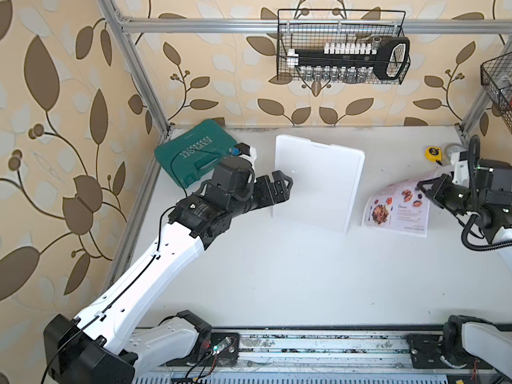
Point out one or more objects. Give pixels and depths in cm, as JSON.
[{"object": "black socket holder set", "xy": [386, 58], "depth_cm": 85.6}, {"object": "aluminium frame crossbar", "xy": [122, 25], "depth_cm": 93.0}]
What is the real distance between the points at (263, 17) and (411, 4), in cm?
42.6
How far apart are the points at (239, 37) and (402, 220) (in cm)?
71.9
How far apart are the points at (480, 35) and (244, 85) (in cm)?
77.1
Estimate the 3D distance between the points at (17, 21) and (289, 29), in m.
0.62
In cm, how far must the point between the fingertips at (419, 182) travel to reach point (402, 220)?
10.8
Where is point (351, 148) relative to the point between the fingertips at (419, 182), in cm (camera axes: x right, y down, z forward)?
-18.4, -8.6, -4.6
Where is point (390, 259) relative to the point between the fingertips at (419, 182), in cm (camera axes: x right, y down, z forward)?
-6.1, 21.4, 4.7
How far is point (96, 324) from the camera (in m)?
0.40
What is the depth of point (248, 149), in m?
0.70
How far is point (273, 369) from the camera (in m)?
0.73
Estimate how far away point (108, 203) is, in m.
0.93
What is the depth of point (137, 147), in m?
1.09
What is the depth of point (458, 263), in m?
0.88
